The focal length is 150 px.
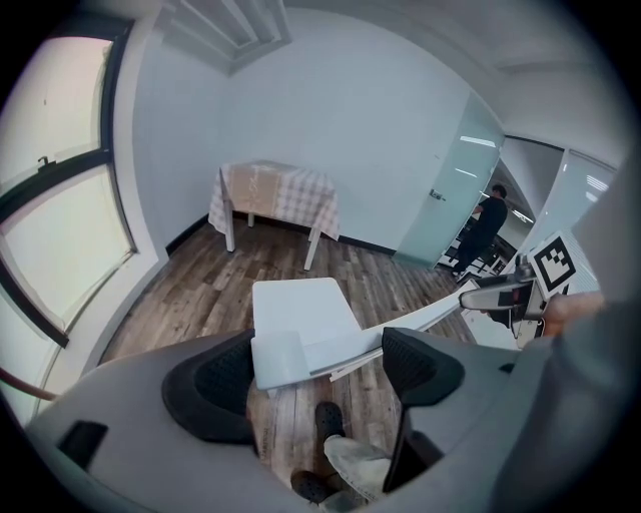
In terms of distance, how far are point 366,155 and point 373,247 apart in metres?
1.157

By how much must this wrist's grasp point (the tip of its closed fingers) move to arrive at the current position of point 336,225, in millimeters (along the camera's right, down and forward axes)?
(64, -259, 895)

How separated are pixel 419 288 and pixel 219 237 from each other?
231.6 cm

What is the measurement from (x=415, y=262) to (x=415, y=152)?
147.2 centimetres

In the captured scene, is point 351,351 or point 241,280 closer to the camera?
point 351,351

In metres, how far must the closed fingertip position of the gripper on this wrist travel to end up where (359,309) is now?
1.177

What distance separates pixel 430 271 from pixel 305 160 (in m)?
2.340

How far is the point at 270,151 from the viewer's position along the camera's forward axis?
128.3 centimetres

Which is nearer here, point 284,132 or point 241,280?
point 241,280

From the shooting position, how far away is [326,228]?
1.054m

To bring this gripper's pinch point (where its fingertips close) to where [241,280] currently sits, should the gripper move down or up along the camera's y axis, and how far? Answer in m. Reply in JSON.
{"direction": "down", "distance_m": 0.128}

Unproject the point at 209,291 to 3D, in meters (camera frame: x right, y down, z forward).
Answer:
(-0.810, 0.244, 0.903)

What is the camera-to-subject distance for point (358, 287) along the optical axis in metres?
1.400

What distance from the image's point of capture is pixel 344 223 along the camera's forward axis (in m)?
1.797

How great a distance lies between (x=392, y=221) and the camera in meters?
1.799

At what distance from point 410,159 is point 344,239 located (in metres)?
1.223

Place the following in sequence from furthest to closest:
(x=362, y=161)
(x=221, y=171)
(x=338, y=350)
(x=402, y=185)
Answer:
(x=402, y=185)
(x=362, y=161)
(x=221, y=171)
(x=338, y=350)

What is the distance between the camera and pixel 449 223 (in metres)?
1.716

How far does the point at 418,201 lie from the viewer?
163.6 centimetres

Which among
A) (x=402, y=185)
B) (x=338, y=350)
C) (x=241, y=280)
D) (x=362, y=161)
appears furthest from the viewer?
(x=402, y=185)

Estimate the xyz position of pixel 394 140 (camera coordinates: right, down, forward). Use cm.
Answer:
(69.8, -117.7, 124.5)

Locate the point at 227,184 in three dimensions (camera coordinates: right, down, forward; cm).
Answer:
(-65.2, -48.0, 86.0)

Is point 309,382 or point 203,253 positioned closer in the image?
point 309,382

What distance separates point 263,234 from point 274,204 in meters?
0.719

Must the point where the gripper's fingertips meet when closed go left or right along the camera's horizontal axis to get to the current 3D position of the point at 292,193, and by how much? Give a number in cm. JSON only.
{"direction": "left", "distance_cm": 21.6}

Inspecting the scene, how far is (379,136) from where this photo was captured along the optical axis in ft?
4.032

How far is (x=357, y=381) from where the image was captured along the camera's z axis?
73.9 cm
